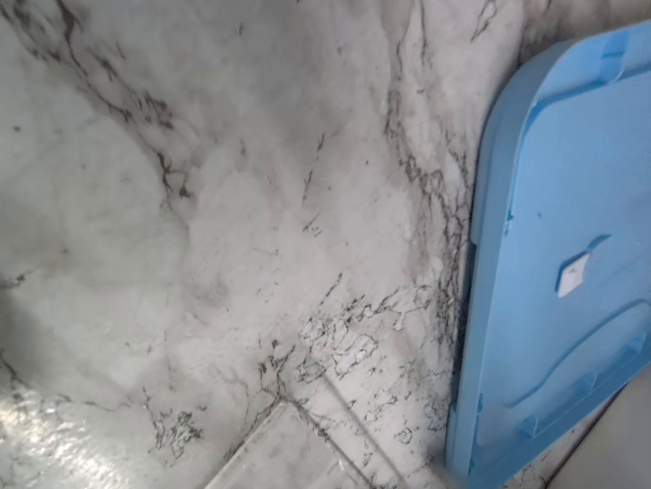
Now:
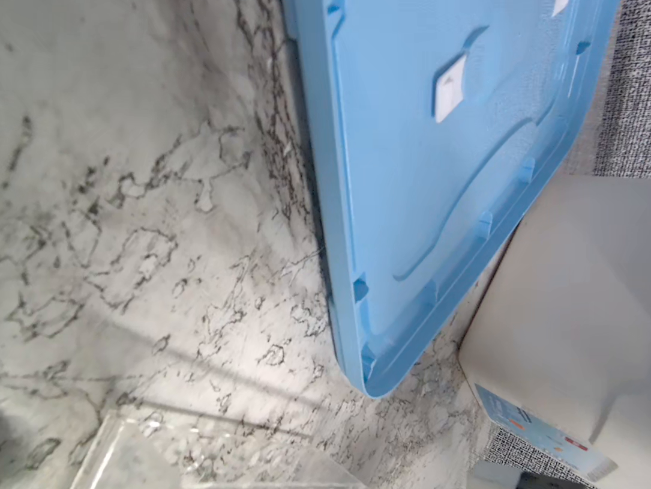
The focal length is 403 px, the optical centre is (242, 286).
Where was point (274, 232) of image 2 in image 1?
[429, 350]
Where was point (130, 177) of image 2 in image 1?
[369, 306]
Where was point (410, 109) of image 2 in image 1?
[539, 286]
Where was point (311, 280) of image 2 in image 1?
[442, 389]
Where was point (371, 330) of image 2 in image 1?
[477, 441]
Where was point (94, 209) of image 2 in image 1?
[349, 320]
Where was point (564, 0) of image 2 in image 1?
out of view
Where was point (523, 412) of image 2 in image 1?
out of view
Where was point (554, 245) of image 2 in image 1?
out of view
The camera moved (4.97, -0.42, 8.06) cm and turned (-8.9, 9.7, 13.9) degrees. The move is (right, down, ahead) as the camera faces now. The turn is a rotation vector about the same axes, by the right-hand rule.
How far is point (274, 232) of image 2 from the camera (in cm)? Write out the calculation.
Same point in image 1: (429, 350)
Lens distortion: small
With the camera's turn undone = (429, 350) rotated by (8.9, -9.7, -13.9) degrees = (353, 250)
Disparity in x = 353 - 274 = 79 px
Pixels from centre = 353 - 242 = 111 px
Depth = (focal length × move right - pixels from centre × move ahead) / disparity = (403 × 4.97 - 111 × 8.06) / 79 = (2002.91 - 894.66) / 79 = 1108.25 / 79 = 14.0 cm
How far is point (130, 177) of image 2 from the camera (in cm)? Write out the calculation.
Same point in image 1: (369, 306)
Lens distortion: small, but non-square pixels can throw off triangulation
Depth ≈ 9.8 cm
